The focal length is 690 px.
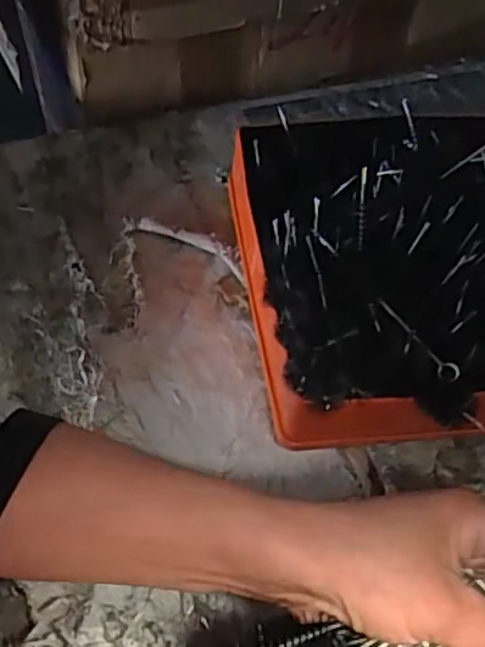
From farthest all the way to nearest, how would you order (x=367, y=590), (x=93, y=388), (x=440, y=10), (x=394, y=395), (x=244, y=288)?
1. (x=440, y=10)
2. (x=244, y=288)
3. (x=93, y=388)
4. (x=394, y=395)
5. (x=367, y=590)

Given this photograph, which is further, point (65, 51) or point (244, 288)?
point (65, 51)

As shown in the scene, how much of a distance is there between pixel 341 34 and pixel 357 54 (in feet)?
0.11

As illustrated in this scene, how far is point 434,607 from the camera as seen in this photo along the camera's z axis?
278 mm

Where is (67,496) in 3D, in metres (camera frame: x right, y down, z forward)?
(-0.075, 0.074, 0.290)

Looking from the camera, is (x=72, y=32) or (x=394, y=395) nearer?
(x=394, y=395)

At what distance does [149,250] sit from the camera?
549 millimetres

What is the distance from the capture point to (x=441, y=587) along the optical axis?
0.28m

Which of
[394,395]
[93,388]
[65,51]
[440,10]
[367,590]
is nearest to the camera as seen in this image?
[367,590]

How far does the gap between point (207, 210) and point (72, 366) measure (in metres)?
0.18

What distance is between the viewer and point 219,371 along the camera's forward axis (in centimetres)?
49.1

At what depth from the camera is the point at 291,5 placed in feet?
2.00

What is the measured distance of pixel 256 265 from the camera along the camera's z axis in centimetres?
54.1

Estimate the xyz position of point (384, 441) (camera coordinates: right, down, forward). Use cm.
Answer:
(9.0, 7.6, 45.5)

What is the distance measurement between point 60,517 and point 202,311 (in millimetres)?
256

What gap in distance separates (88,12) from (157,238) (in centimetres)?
18.7

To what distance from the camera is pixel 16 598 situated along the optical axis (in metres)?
0.39

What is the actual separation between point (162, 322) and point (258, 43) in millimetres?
295

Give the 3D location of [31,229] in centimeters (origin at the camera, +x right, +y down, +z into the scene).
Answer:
(-17.2, -7.6, 54.9)

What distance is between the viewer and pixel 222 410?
480 millimetres

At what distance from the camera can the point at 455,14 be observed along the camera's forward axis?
0.69m

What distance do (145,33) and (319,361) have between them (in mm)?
340

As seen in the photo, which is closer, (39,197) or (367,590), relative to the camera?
(367,590)
